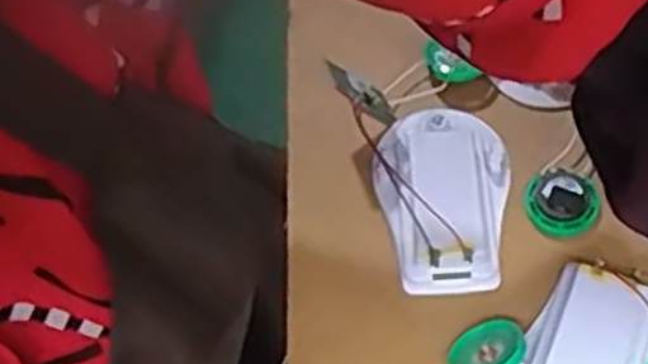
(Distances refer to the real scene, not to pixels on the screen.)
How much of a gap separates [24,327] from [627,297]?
19.8cm

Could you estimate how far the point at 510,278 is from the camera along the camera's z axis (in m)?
0.35

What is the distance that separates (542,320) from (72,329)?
0.16 metres

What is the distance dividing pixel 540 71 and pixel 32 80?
0.397ft

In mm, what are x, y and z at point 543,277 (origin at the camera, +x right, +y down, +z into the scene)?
(82, 36, 344)

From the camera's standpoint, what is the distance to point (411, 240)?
35.2cm

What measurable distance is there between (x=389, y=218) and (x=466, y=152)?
40 mm

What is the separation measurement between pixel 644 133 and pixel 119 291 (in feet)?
0.46

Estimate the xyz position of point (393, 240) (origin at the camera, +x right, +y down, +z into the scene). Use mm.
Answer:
(27, 23, 358)

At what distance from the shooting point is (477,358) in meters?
0.32

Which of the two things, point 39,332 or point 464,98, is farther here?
point 464,98

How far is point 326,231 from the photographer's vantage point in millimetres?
363

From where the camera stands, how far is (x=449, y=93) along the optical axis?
38.6cm

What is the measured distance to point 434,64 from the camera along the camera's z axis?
1.270 ft

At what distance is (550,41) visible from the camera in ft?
0.70

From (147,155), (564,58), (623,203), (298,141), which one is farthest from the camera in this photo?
(298,141)

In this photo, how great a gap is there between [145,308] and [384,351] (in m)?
0.11

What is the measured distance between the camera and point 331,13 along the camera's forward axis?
40.5 centimetres

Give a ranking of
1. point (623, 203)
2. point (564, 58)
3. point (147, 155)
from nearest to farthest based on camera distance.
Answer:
1. point (564, 58)
2. point (623, 203)
3. point (147, 155)

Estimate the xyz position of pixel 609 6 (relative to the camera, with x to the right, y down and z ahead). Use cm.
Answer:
(6.2, -3.8, 20.0)

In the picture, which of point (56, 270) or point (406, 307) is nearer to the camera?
point (56, 270)

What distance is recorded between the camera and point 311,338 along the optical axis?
34.3cm

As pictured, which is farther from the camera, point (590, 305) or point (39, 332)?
point (590, 305)
